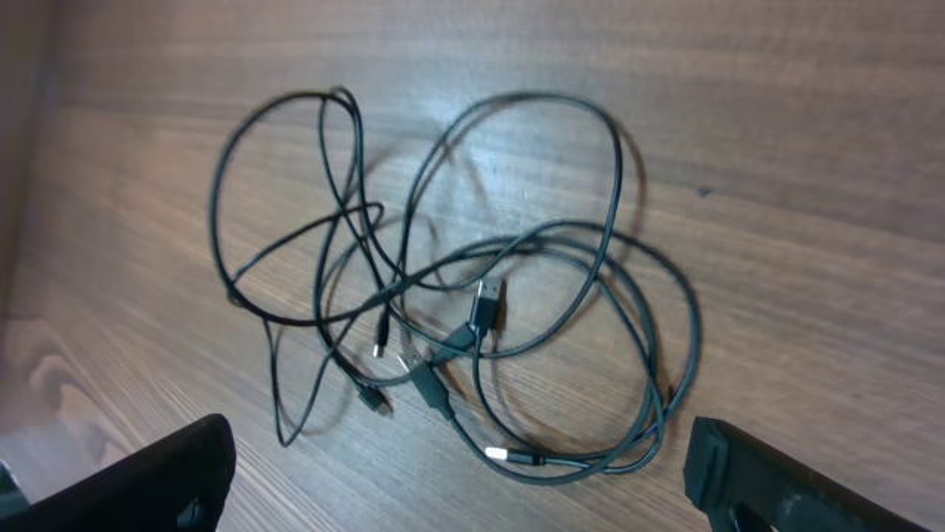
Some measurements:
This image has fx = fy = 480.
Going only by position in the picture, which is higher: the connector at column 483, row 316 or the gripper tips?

The connector at column 483, row 316

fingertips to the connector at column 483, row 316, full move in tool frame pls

Right 0.8 cm, down 6.9 cm, forward 16.5 cm

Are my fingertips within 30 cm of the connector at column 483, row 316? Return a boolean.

True

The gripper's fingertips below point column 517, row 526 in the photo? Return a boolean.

False

